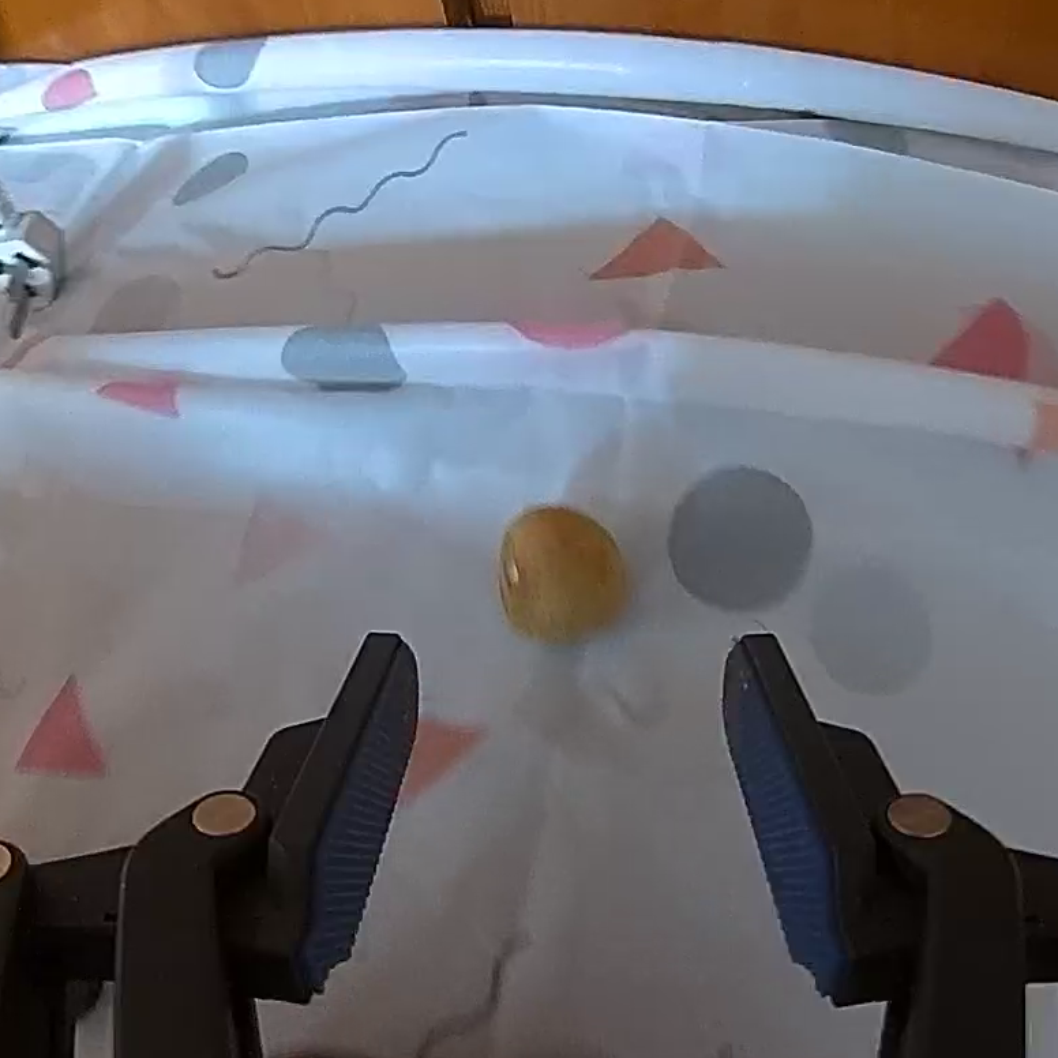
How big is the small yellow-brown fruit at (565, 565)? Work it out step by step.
Actual size ~ 2.8 cm
Endpoints: (565, 506), (565, 645)
Size in pixels = 645 - 506 = 139 px
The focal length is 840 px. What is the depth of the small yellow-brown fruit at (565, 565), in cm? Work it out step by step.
Depth = focal length * actual size / size in pixels = 840 * 2.8 / 139 = 16.9 cm
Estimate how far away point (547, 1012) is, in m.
0.126
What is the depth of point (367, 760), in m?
0.081
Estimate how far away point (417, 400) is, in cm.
18.7
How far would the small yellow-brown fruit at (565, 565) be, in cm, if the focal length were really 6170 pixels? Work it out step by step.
Depth = focal length * actual size / size in pixels = 6170 * 2.8 / 139 = 124.3 cm
